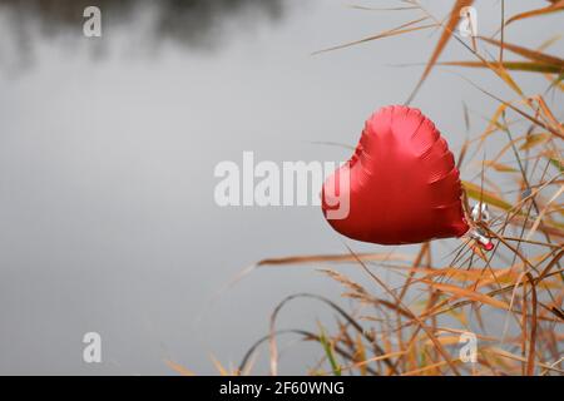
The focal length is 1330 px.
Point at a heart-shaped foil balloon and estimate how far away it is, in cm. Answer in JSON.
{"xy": [396, 183], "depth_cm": 237.7}
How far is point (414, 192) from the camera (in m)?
2.372
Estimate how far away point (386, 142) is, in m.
2.401
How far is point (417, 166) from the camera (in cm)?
237.7
